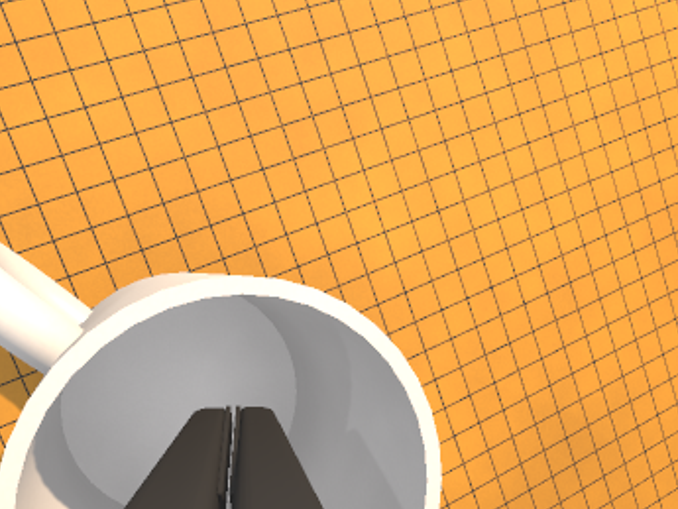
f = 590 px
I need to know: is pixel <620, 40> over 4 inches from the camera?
yes
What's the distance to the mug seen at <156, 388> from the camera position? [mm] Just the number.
164
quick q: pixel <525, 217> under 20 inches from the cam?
yes
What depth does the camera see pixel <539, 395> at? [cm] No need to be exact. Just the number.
22
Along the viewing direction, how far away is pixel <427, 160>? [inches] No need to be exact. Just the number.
8
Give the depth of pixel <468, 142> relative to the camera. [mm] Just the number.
208
